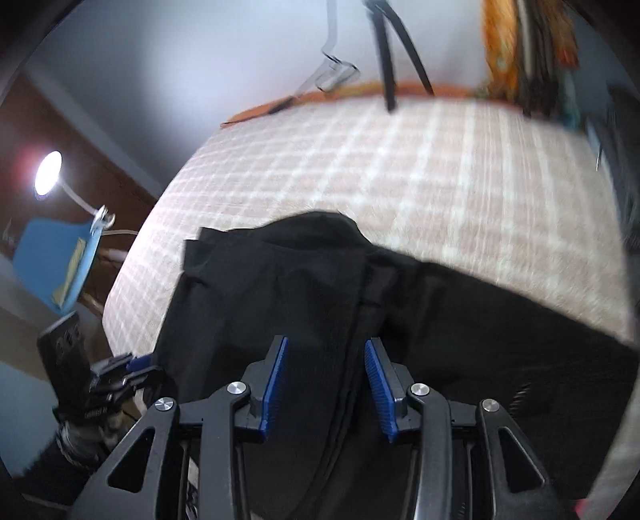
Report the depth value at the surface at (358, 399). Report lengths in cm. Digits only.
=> 13.7
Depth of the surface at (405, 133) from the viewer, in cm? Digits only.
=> 24.2
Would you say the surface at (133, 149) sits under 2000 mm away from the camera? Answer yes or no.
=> yes
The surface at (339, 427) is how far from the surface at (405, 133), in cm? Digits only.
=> 29.6
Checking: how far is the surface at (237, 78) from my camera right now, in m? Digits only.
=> 0.417
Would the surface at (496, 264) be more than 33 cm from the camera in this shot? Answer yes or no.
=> no
